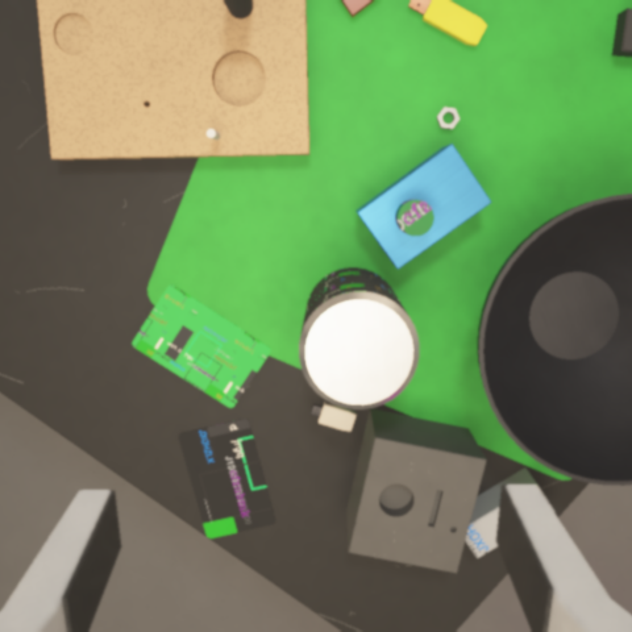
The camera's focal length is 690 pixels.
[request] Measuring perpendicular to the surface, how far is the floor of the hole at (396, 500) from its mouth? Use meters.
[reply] 0.012 meters.
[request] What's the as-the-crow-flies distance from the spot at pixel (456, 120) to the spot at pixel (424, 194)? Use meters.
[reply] 0.063 meters.
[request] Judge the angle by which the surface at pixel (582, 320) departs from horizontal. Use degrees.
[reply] 0 deg.
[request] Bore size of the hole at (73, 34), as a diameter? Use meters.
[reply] 0.026 meters.
